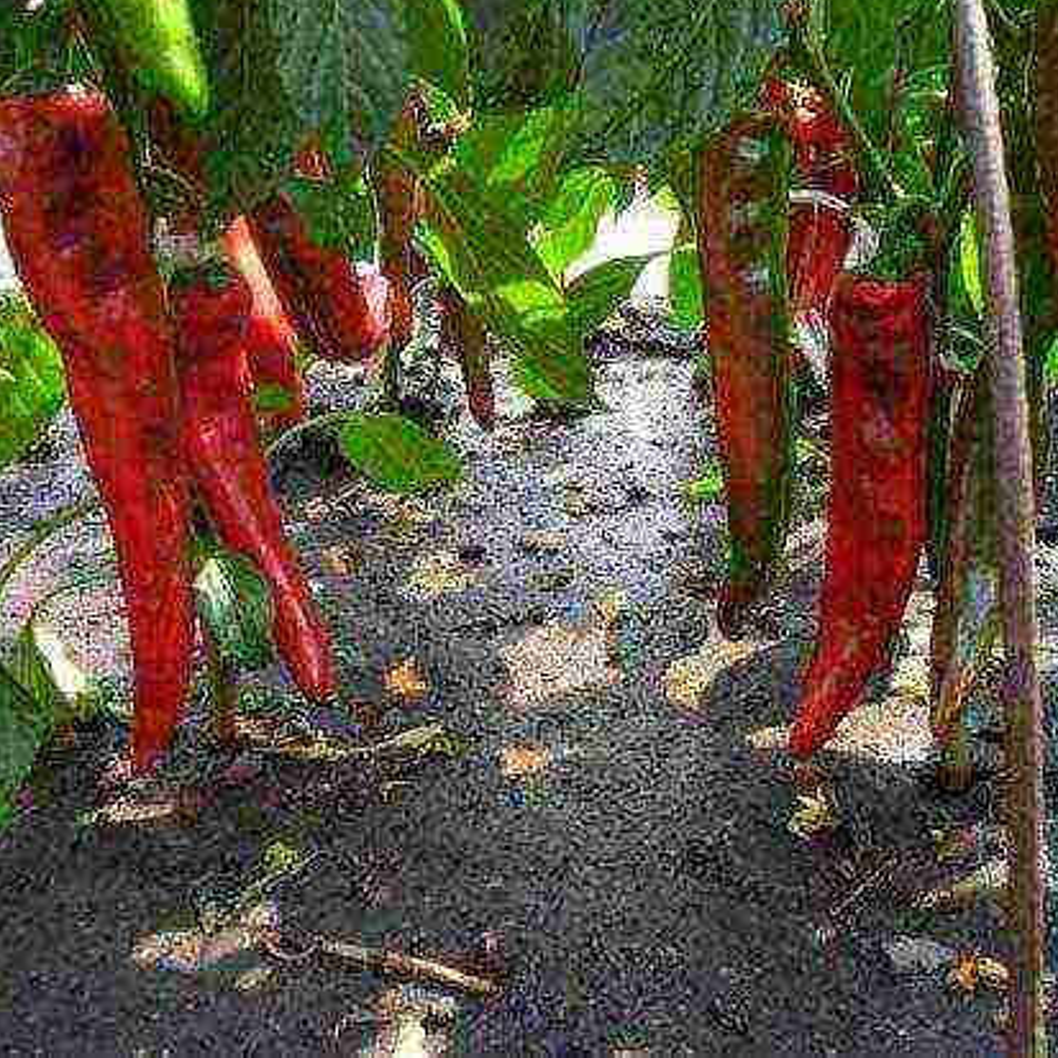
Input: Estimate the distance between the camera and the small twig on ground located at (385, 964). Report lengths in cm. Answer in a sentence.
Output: I'd say 84.0 centimeters.
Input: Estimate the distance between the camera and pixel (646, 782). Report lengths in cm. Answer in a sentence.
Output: I'd say 92.4 centimeters.
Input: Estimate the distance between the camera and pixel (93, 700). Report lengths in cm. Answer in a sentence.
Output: I'd say 96.3 centimeters.
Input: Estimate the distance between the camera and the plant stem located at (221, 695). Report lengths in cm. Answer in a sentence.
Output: I'd say 91.3 centimeters.
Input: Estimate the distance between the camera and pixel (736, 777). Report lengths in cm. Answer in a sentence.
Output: I'd say 92.3 centimeters.
